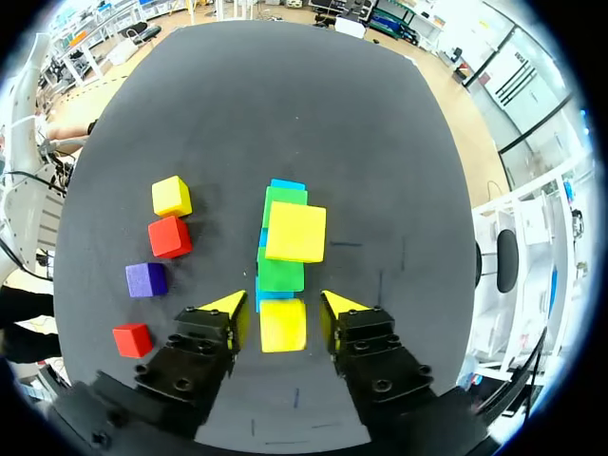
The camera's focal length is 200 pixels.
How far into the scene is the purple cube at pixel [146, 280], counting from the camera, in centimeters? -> 14 centimeters
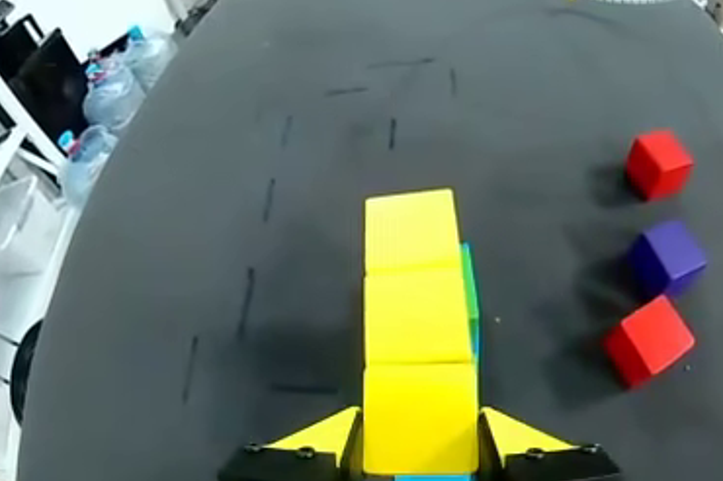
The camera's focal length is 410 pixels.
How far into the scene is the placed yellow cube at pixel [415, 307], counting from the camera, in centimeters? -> 11 centimeters
